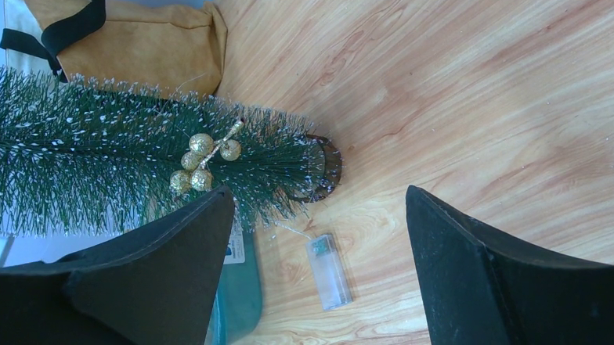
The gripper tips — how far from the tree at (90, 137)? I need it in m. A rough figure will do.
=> 0.14 meters
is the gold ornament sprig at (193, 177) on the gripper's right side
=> nope
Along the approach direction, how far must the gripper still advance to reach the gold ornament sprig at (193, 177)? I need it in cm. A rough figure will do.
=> 4 centimeters
